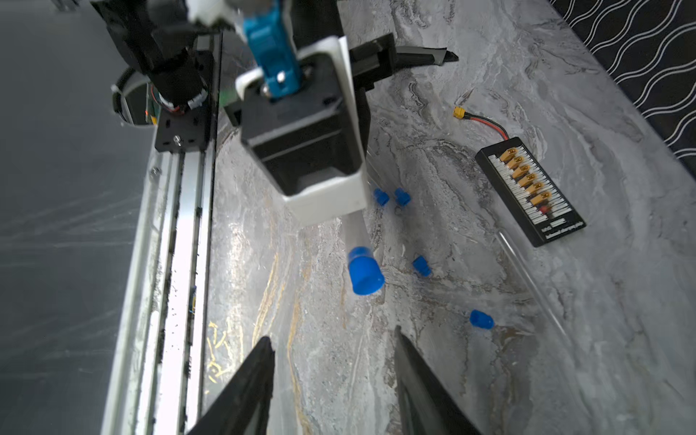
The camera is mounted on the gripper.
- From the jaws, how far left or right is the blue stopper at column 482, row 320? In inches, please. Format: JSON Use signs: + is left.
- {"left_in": -6.4}
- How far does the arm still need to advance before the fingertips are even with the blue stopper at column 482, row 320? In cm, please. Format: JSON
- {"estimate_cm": 13.3}
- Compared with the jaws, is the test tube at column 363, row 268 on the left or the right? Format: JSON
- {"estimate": "right"}
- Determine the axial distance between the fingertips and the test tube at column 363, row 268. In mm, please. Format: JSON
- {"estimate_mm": 32}
